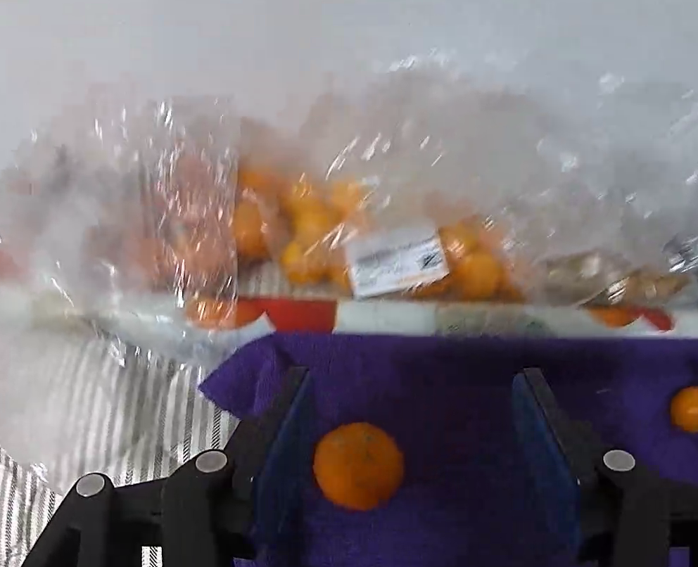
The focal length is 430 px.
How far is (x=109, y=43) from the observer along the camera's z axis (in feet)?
0.755

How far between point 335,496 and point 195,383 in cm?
10.1

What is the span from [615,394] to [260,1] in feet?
1.100

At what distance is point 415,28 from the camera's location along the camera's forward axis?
0.238 m

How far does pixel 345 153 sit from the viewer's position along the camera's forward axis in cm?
26.3

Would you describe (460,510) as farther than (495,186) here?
No

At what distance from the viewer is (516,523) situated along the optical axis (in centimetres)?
18.4

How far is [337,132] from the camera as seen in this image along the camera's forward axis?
265mm

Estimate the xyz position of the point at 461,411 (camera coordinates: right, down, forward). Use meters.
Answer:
(0.059, 0.070, 0.222)

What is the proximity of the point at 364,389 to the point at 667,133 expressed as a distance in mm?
261

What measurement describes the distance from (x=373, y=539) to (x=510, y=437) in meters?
0.093

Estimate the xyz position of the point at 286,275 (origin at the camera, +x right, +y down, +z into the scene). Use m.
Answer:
(-0.039, -0.005, 0.265)

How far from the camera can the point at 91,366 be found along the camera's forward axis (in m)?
0.221

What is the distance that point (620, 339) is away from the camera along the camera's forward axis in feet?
0.755

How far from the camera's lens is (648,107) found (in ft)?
0.714

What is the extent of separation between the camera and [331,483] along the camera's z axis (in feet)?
0.577

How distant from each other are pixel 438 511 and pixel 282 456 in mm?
137

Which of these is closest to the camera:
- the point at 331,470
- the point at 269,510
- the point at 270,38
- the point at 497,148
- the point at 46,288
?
the point at 269,510

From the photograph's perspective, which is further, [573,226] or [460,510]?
[573,226]

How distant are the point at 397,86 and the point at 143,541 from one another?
26.4 cm

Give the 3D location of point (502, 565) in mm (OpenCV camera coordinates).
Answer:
(69, 141, 170)

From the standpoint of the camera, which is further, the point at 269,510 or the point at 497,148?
the point at 497,148

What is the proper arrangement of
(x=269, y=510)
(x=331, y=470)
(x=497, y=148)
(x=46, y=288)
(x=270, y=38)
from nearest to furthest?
(x=269, y=510) → (x=331, y=470) → (x=46, y=288) → (x=270, y=38) → (x=497, y=148)
